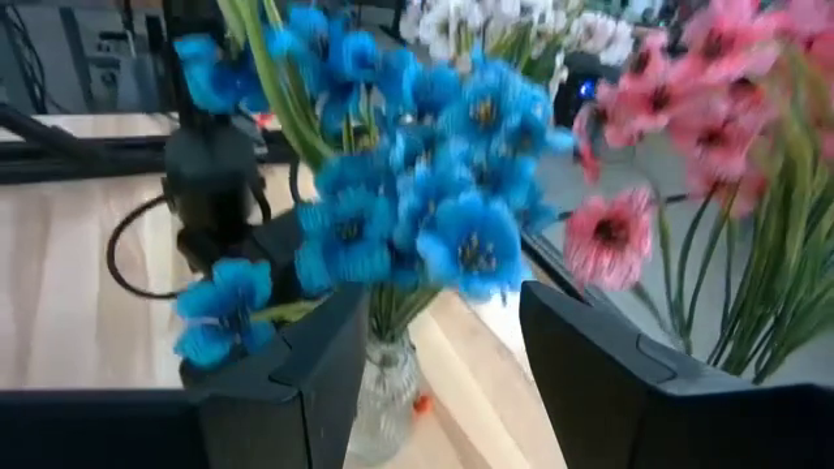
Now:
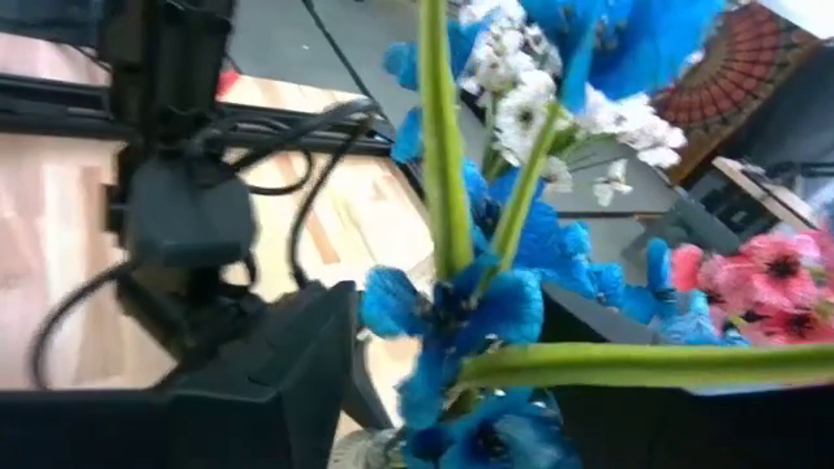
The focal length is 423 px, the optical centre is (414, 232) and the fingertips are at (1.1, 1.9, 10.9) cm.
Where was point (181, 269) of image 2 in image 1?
[204, 198]
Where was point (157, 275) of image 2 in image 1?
[198, 219]
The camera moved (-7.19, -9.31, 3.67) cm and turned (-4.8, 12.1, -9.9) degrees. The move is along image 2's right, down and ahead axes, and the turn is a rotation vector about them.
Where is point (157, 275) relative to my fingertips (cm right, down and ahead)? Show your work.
Match in image 1: (198, 219)
Lens distortion: small
Corrected for the turn = (198, 219) rotated by (4.8, -12.1, 9.9) degrees = (77, 127)
Parallax in y = 127 - 275 = -148 px
Pixels from centre = 127 - 232 = -105 px
Depth = (focal length * move down - pixels from centre * move ahead) / parallax = (423 * (-9.31) - (-105) * 3.67) / (-148) = (-3938.13 - (-385.35)) / (-148) = -3552.78 / (-148) = 24.0 cm
Right of the camera ~ -14.7 cm
Down from the camera ~ 2.5 cm
From the fingertips = (right, down, depth) - fingertips = (-14.7, 2.5, 24.0) - (1.1, 1.9, 10.9) = (-15.8, 0.6, 13.1) cm
If I closed now, would that point be between the fingertips? no
